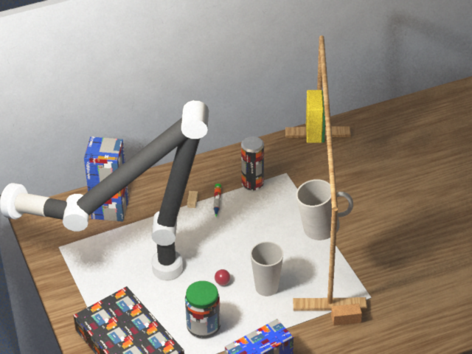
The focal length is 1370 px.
Operator: I'm trying to tell which is farther from the camera, pixel (0, 220) or the mug at (318, 208). Reply in plain English.
Robot: Between pixel (0, 220) and the mug at (318, 208), the greater distance from the camera belongs to pixel (0, 220).
Operator: Does pixel (74, 122) appear closer to the camera than the jar at (203, 309) in this picture?
Robot: No.
Operator: I want to know how far the box at (100, 167) is from the camera. Reply in plain English.
Robot: From the viewpoint of this photo, the box at (100, 167) is 3.06 metres away.
Operator: please estimate depth for pixel (177, 150)
Reply in plain English.
Robot: In camera coordinates, pixel (177, 150) has a depth of 2.80 metres.
